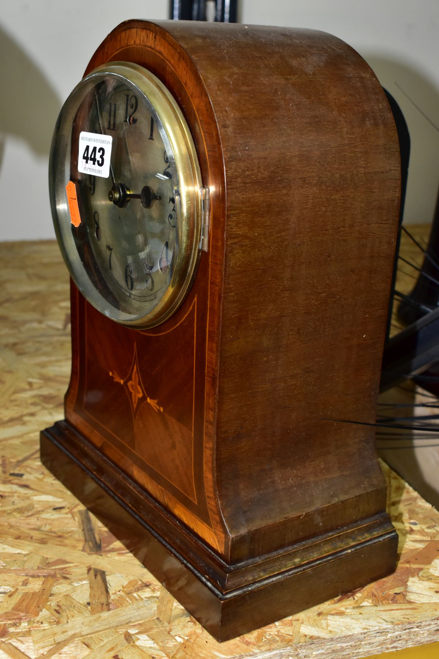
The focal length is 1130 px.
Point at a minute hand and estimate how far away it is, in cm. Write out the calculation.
Position in the image: (102, 132)
Edges: (94, 89), (114, 184)
Size in the image = sqrt((114 - 94)**2 + (184 - 89)**2) = 97 px
Actual size ~ 5.1 cm
Depth = focal length * actual size / size in the image = 1130 * 5.1 / 97 = 59.4 cm
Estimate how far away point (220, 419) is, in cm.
55.5
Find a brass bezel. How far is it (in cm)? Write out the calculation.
Position in the image: (185, 188)
Edges: (120, 62), (147, 327)
Size in the image = sqrt((147 - 120)**2 + (327 - 62)**2) = 266 px
Actual size ~ 13.0 cm
Depth = focal length * actual size / size in the image = 1130 * 13.0 / 266 = 55.2 cm
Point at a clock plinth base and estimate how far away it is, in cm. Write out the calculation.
Position in the image: (201, 566)
Edges: (43, 463), (375, 579)
Size in the image = sqrt((375 - 43)**2 + (579 - 463)**2) = 352 px
Actual size ~ 18.7 cm
Depth = focal length * actual size / size in the image = 1130 * 18.7 / 352 = 60.0 cm
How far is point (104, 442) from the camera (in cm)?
67.4
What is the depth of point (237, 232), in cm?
52.8
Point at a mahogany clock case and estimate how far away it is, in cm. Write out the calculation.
Position in the image: (252, 339)
Edges: (220, 639), (285, 29)
Size in the image = sqrt((285 - 220)**2 + (639 - 29)**2) = 613 px
Actual size ~ 30.9 cm
Depth = focal length * actual size / size in the image = 1130 * 30.9 / 613 = 57.0 cm
